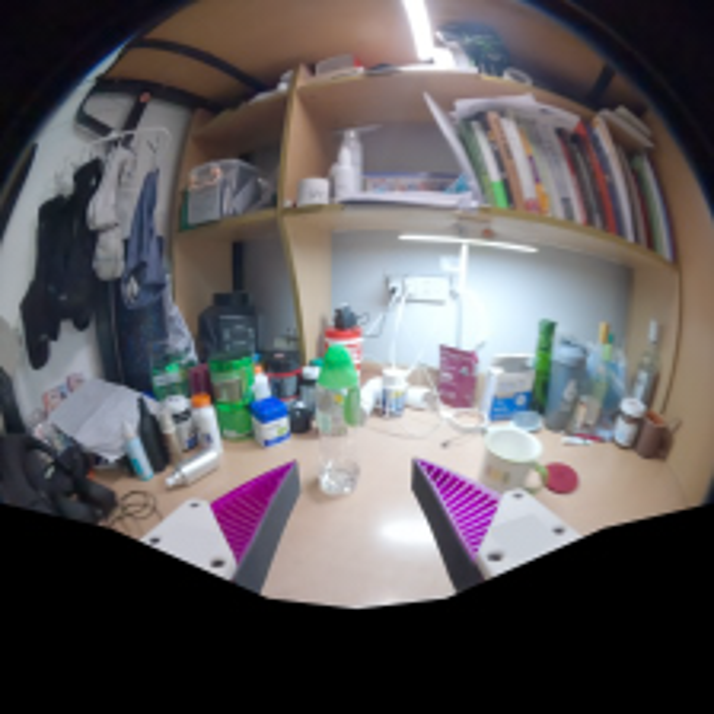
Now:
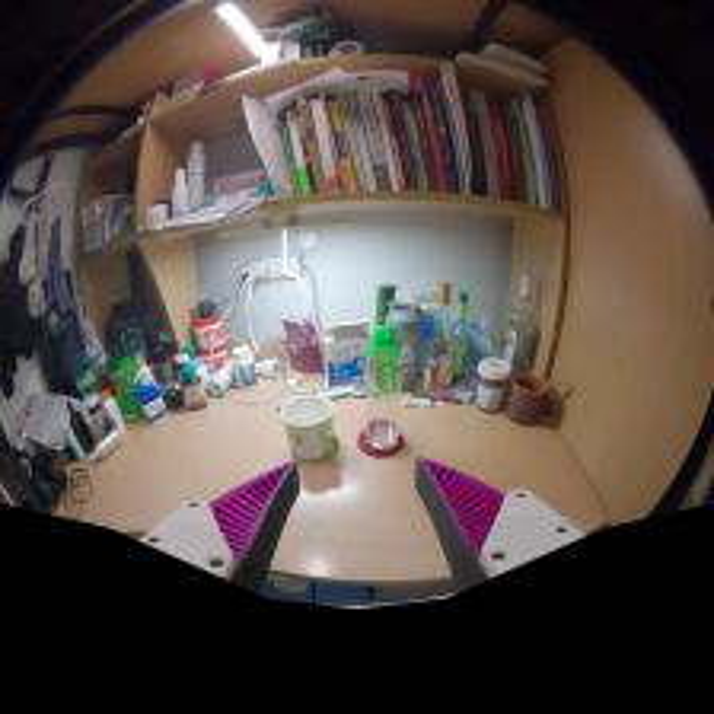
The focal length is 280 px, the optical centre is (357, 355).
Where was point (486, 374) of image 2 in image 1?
[629, 412]
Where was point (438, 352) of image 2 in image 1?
[588, 390]
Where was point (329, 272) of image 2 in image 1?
[477, 301]
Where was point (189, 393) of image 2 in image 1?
[327, 416]
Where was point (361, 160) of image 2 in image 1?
[551, 189]
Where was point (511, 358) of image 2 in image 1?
[640, 397]
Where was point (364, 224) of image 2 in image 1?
[514, 256]
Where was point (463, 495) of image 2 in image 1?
on the gripper
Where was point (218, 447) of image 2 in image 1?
[381, 487]
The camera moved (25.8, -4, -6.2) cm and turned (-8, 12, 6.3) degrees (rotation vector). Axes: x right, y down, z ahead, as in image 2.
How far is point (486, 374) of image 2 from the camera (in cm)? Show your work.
In image 1: (629, 412)
Lens distortion: too large to triangulate
Estimated depth ≈ 57.9 cm
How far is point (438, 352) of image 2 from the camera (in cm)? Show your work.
In image 1: (588, 390)
Lens distortion: too large to triangulate
Estimated depth ≈ 66.1 cm
